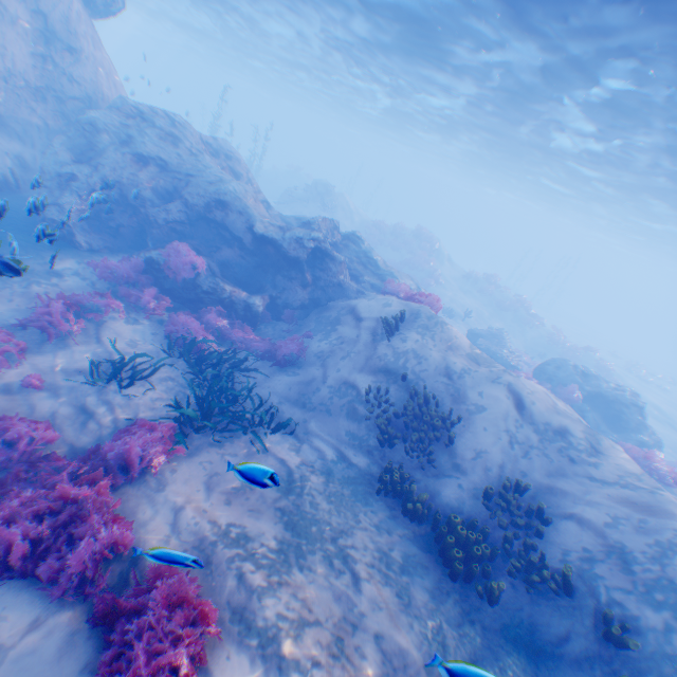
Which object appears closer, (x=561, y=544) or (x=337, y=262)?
(x=561, y=544)

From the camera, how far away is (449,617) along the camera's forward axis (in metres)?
5.60

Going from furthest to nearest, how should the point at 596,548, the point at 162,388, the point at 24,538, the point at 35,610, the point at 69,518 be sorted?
the point at 162,388 → the point at 596,548 → the point at 69,518 → the point at 24,538 → the point at 35,610

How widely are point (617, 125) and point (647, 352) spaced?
5446cm

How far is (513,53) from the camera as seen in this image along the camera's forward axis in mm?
13609

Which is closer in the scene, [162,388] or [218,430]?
[218,430]

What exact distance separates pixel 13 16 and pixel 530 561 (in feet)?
76.5

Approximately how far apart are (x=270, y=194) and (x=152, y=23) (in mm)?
26126

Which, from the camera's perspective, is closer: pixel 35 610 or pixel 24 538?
pixel 35 610

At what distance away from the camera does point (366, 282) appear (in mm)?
14609

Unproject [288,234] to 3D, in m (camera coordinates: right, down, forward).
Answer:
(-1.87, -3.88, 12.59)

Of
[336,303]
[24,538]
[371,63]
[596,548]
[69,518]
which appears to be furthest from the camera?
[371,63]

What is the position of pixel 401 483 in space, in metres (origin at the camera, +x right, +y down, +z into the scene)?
(1.48, 3.42, 7.95)

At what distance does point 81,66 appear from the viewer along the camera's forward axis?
46.9ft

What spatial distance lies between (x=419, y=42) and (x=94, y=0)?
48.6 ft

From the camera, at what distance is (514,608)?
5895 millimetres

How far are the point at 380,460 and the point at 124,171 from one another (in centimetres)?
1362

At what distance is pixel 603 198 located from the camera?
98.3 ft

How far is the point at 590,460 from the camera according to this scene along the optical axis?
809cm

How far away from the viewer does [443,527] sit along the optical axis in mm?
6680

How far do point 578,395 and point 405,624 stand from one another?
14.5m

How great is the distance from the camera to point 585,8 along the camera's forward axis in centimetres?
974

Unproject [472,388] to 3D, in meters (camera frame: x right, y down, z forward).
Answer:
(3.86, 1.45, 9.77)
